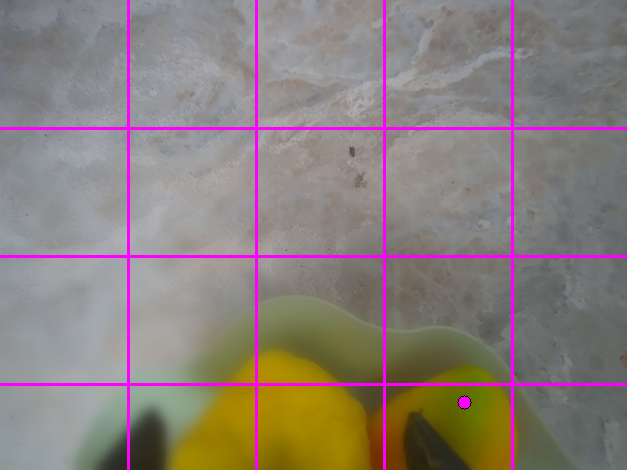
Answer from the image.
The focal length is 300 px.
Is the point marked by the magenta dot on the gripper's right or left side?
right
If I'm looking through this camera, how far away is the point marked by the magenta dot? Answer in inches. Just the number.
3.9
